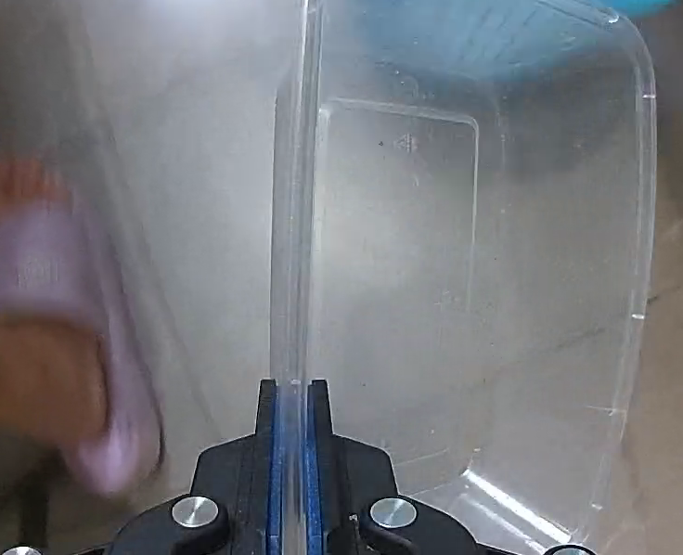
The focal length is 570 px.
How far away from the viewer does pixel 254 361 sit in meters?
0.437

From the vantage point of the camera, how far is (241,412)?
0.438 m

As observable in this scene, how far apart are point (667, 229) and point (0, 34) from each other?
0.648 metres

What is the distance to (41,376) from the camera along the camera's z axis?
341 mm

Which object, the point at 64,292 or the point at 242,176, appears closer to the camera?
the point at 64,292

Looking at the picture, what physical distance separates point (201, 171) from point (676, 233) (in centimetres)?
40.4

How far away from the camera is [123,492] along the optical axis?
414 mm

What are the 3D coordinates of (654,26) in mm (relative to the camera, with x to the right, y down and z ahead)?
(298, -231, 440)

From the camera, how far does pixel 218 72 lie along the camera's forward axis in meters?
0.453

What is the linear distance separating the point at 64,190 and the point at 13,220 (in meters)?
0.056

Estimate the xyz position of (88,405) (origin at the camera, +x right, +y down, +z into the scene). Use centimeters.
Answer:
(-18.6, 9.6, 38.7)

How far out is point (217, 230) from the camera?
1.460ft

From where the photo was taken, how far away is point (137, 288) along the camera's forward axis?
1.442ft

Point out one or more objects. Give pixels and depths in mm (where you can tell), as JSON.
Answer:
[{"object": "lilac slipper", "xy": [42, 264], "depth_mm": 374}, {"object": "clear plastic container", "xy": [471, 246]}]

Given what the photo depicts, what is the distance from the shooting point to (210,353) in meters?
0.439

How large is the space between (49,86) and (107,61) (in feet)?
0.199
